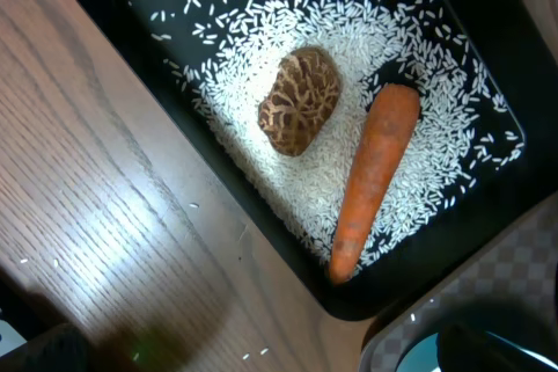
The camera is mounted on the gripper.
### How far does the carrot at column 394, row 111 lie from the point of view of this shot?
221mm

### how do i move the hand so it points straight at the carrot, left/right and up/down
right by 78mm; up by 27mm

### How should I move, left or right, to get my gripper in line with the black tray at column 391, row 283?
right

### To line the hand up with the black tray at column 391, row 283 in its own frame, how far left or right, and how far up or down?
right by 91mm; down by 89mm

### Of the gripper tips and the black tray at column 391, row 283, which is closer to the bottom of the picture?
the gripper tips

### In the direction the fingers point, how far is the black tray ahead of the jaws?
142mm

